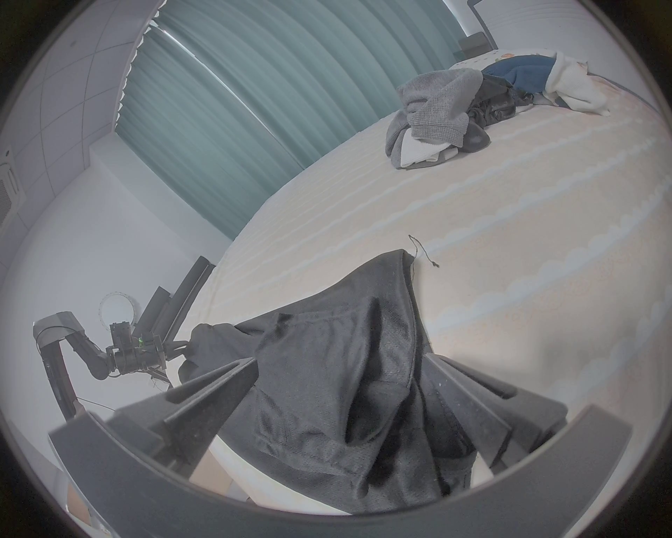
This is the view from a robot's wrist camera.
| larger camera distance pixel (287, 363) or pixel (251, 146) | pixel (251, 146) |
| larger camera distance pixel (267, 108) or pixel (392, 149) | pixel (267, 108) |
| larger camera distance pixel (413, 218) or pixel (174, 195) | pixel (174, 195) |
| depth of pixel (396, 386) | 0.11 m |
